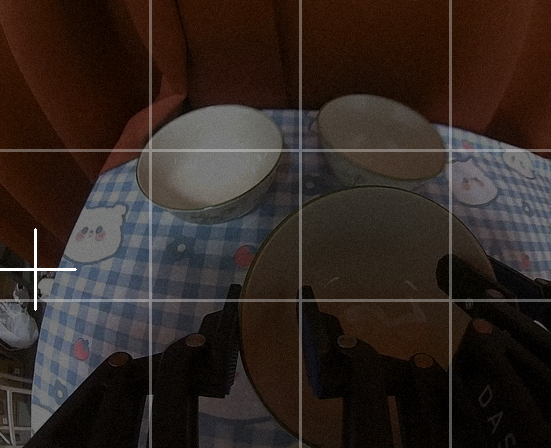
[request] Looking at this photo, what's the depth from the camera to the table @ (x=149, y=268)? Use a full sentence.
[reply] The table @ (x=149, y=268) is at a depth of 8.6 inches.
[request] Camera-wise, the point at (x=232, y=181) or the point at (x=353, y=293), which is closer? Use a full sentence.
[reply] In the depth comparison of the point at (x=232, y=181) and the point at (x=353, y=293), the closer one is the point at (x=353, y=293).
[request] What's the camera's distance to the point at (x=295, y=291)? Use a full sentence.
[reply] The scene depth at the point at (x=295, y=291) is 5.1 inches.
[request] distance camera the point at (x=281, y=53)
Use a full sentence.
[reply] Measured from the camera, the point at (x=281, y=53) is 10.1 inches away.
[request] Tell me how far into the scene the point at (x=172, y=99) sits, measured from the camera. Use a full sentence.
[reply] The point at (x=172, y=99) is at a depth of 10.2 inches.
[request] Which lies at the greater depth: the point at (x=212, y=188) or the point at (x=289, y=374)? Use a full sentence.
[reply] Seen from the camera, of the point at (x=212, y=188) and the point at (x=289, y=374) the further one is the point at (x=212, y=188).
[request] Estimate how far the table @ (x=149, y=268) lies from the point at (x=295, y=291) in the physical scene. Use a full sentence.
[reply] The table @ (x=149, y=268) lies at a distance from the point at (x=295, y=291) of about 6.1 inches.
